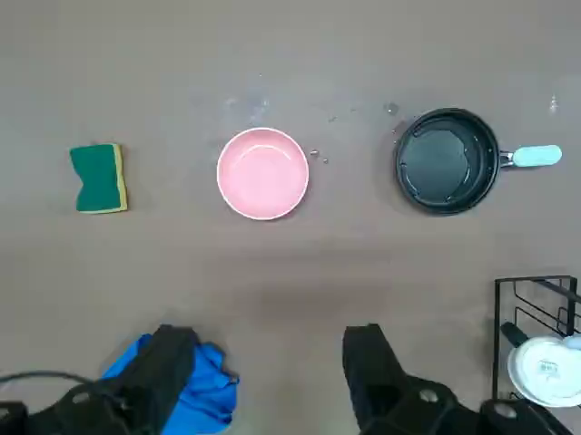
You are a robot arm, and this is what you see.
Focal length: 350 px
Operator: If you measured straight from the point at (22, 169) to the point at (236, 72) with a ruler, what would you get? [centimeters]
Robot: 38.3
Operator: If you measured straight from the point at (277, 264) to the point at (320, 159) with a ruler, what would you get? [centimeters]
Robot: 18.6
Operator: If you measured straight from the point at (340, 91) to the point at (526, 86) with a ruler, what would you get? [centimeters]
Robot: 29.7
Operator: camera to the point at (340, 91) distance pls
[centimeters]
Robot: 55.4
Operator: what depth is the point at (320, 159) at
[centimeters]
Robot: 56.7
